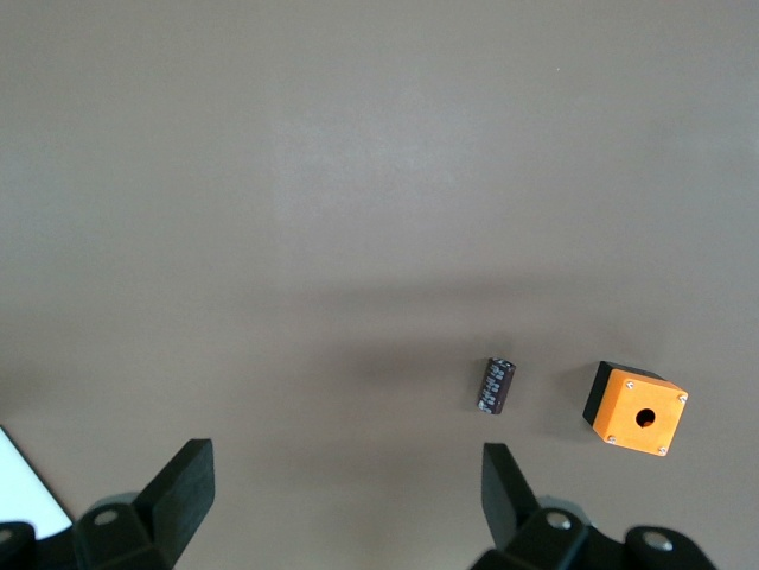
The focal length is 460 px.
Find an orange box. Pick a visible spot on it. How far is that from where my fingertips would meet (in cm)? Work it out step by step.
Where the fingertips would meet: pixel (352, 454), depth ≈ 16.4 cm
Orange box: pixel (637, 409), depth ≈ 49.3 cm
Ahead = object depth − fingertip depth = 49.3 − 16.4 = 32.9 cm
Right of the fingertips ≈ 28.7 cm
Down from the fingertips ≈ 7.3 cm
Distance = √(ahead² + right² + down²) = √(32.9² + 28.7² + 7.3²) = 44.3 cm
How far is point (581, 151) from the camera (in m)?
0.512
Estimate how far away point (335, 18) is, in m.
0.499
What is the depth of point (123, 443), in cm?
59.6
